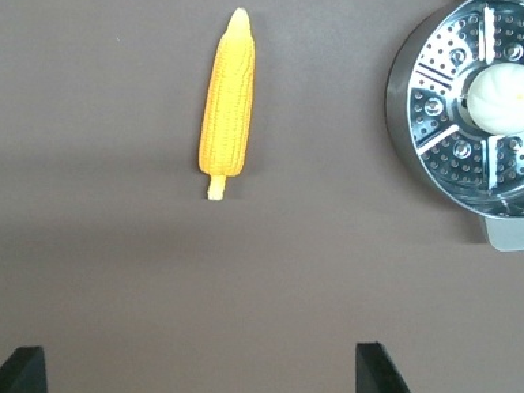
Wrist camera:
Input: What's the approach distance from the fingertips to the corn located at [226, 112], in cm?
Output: around 39.5 centimetres
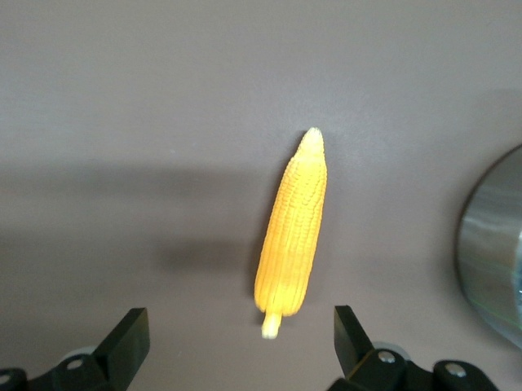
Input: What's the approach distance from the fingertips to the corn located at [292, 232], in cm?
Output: around 10.7 centimetres
